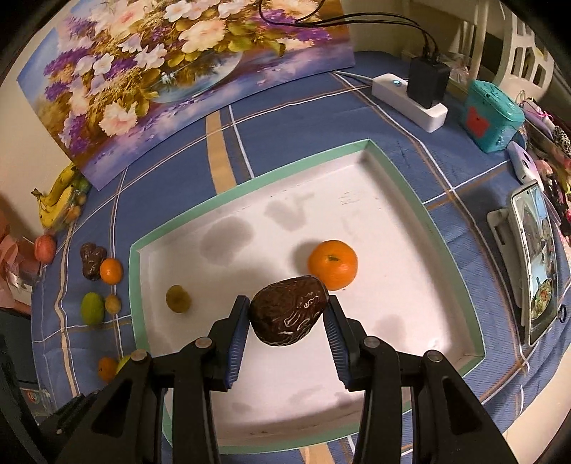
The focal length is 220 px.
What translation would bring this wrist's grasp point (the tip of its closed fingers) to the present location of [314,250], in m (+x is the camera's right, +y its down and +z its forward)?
(0.022, -0.032, 0.035)

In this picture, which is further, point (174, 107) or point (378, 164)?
point (174, 107)

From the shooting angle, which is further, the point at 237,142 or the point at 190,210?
the point at 237,142

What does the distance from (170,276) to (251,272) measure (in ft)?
0.32

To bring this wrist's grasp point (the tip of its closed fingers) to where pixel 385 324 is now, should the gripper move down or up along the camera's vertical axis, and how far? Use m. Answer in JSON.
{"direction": "down", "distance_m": 0.028}

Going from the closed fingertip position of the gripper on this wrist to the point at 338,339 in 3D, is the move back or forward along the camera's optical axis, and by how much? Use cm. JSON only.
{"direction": "back", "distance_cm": 4.0}

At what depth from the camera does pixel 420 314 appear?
0.15m

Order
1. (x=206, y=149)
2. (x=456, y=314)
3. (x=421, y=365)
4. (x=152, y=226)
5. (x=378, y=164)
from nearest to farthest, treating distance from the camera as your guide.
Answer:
(x=421, y=365)
(x=456, y=314)
(x=378, y=164)
(x=152, y=226)
(x=206, y=149)

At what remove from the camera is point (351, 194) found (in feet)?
0.67

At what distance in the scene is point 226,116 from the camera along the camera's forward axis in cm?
30.1

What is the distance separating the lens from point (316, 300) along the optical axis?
0.347 ft

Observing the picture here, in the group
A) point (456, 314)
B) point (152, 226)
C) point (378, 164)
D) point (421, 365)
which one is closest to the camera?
point (421, 365)

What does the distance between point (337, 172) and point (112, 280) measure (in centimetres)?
30.6

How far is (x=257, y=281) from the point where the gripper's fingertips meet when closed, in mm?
69

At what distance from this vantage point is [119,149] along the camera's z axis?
298mm

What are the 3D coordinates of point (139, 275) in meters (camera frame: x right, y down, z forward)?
(-0.167, 0.035, 0.210)

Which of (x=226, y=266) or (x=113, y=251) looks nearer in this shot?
(x=226, y=266)

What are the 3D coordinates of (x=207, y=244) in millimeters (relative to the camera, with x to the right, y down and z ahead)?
(-81, 0, 218)

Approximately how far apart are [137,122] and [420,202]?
43.3 cm

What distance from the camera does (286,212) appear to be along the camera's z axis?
0.695 ft

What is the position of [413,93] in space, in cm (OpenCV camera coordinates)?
(16.6, -19.6, 19.5)

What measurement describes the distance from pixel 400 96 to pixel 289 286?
290 millimetres

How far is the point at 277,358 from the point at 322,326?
1.79 inches

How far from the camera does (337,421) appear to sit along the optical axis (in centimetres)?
13.4

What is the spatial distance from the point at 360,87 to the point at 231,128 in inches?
8.57

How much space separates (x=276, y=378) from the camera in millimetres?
159

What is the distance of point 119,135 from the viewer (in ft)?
0.91
